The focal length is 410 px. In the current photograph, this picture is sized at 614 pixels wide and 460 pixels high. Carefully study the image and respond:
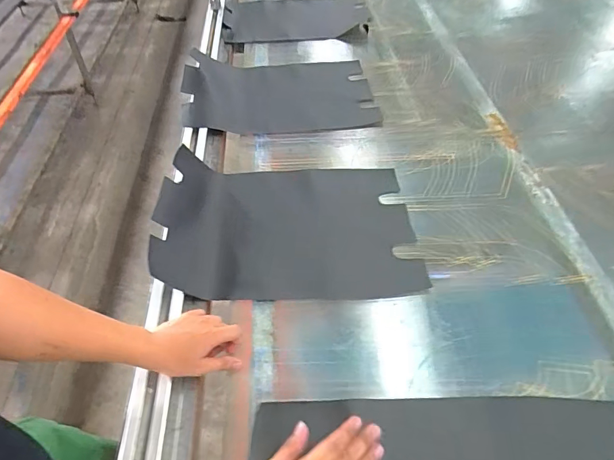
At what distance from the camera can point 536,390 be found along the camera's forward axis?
0.598 meters

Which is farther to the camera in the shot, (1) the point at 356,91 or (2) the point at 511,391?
(1) the point at 356,91

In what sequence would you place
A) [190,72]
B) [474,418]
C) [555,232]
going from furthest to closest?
1. [190,72]
2. [555,232]
3. [474,418]

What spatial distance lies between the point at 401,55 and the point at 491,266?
0.675 metres

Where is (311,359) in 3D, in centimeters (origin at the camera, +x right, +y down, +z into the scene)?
(0.4, 19.2, 61.5)

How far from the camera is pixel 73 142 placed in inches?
73.77

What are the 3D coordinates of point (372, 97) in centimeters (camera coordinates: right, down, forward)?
(15.5, -32.2, 101.5)

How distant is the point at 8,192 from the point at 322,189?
1.617 metres

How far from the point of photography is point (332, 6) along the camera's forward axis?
56.09 inches

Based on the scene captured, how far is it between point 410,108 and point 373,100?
8.9 cm

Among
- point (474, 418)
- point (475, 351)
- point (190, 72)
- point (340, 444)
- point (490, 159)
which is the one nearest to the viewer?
point (340, 444)

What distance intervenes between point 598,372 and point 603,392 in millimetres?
27

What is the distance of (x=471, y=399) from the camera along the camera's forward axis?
586 millimetres

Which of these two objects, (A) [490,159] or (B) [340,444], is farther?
(A) [490,159]

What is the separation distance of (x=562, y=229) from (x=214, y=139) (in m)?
0.700

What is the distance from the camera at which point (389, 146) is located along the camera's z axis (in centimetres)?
93.0

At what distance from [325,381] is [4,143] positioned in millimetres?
2011

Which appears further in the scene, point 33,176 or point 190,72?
point 33,176

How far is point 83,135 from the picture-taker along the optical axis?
189.5 centimetres

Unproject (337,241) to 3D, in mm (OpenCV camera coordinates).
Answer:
(52, 21, 763)

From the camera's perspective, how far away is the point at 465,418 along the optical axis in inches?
22.72

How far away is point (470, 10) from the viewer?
1353 mm

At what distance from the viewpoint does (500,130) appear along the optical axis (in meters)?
0.922
